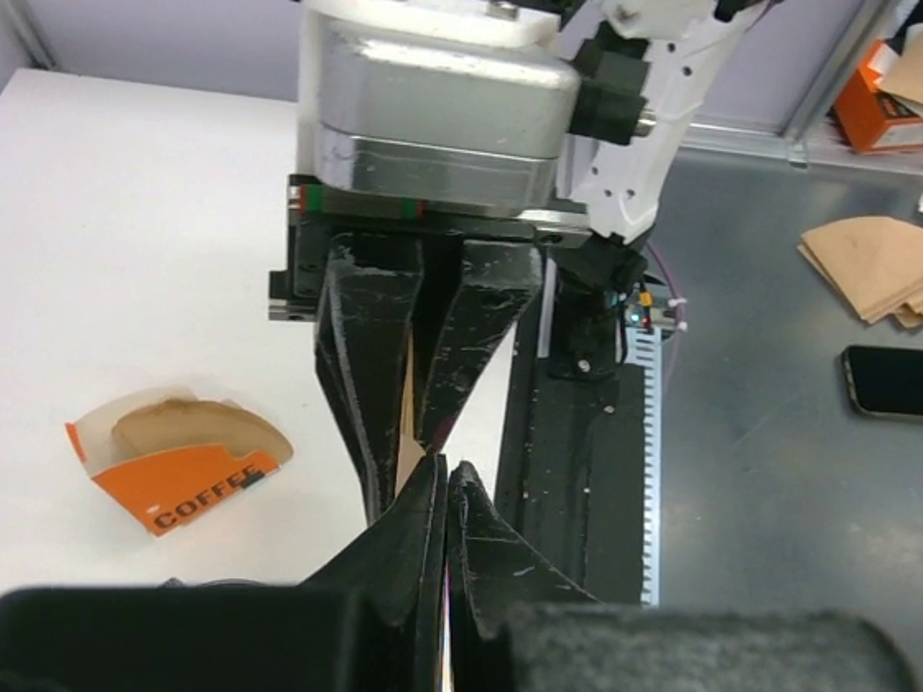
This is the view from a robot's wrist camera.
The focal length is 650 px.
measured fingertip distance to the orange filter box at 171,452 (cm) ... 42.0
